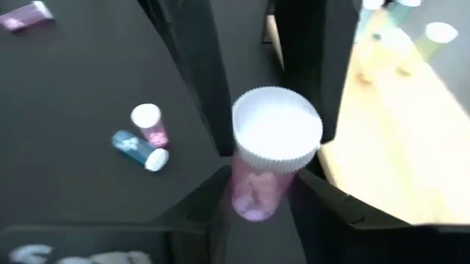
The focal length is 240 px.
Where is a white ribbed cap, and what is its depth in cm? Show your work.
Location: (277, 127)
Edge pixels: (233, 130), (322, 130)
Apparent size = 322 - 233 = 89 px
True size ≈ 2.4 cm
Distance from the camera = focal length * true size / apparent size = 240 * 2.4 / 89 = 6.5 cm
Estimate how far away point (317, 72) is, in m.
0.07
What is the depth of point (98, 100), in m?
0.32
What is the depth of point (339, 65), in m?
0.07
